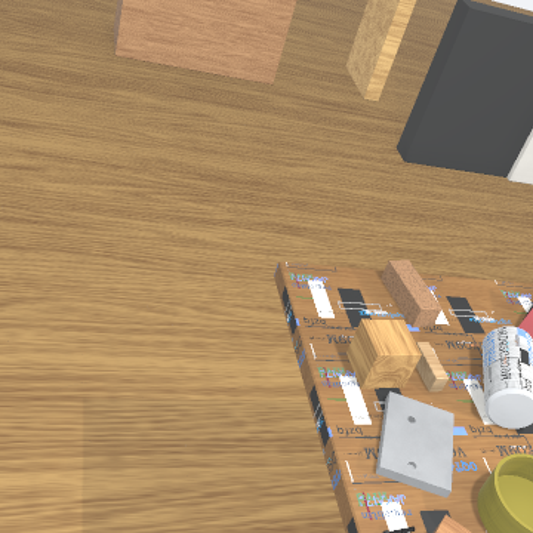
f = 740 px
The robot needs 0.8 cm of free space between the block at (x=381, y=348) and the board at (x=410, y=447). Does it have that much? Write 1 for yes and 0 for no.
1
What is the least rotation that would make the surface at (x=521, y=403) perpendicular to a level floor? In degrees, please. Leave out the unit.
1
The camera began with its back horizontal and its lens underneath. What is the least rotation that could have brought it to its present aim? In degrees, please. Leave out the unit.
53
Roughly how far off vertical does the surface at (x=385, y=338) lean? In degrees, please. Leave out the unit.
90
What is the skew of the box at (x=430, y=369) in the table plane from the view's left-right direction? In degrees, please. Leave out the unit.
75
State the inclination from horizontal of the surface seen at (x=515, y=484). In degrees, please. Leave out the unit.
1
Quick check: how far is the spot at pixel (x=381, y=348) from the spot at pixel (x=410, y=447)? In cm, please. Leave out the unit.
11.5
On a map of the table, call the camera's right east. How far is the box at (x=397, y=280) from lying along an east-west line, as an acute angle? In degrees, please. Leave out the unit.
71
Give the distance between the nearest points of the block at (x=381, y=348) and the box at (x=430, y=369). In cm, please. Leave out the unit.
3.0
